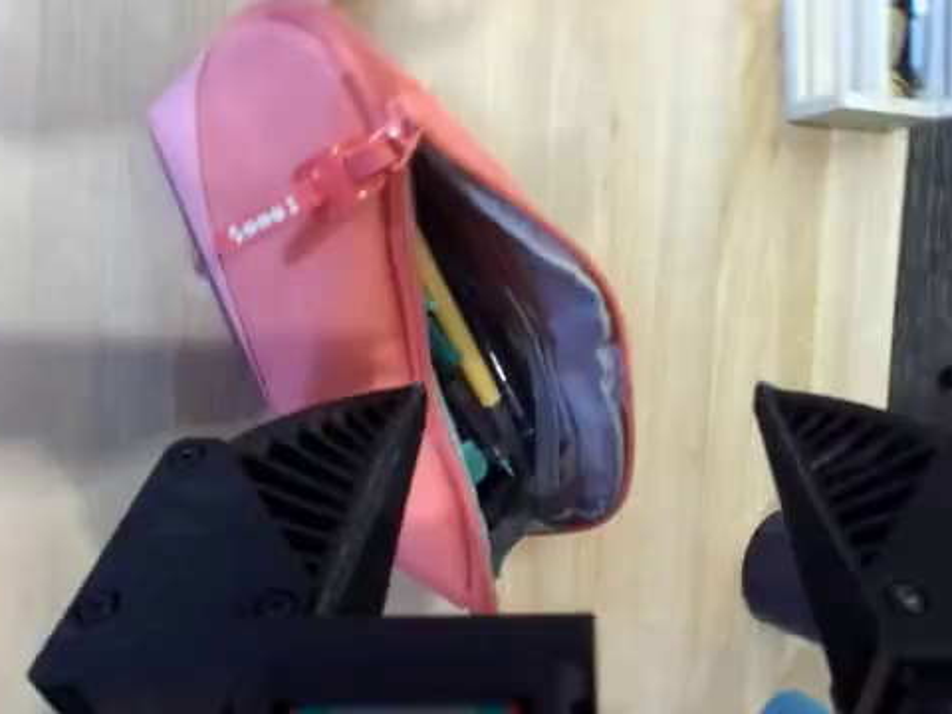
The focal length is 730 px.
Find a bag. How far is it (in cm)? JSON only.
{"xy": [348, 199], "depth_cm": 21.8}
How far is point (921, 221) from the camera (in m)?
2.088
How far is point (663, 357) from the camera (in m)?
0.404
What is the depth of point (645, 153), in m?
0.387
